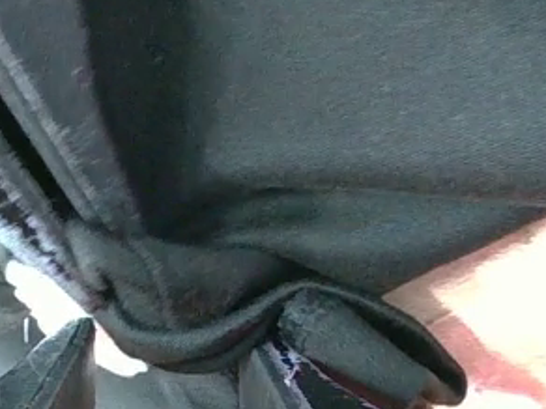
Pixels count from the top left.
point (481, 228) z distance from camera: 123 millimetres
viewer distance to point (410, 62): 108 millimetres
nearer of point (468, 56) and point (320, 264): point (468, 56)
measured depth of point (251, 370): 122 millimetres
point (359, 208) z distance from camera: 124 millimetres
point (509, 187) depth (from camera): 108 millimetres
3D distance between point (320, 264) and point (481, 228): 26 millimetres
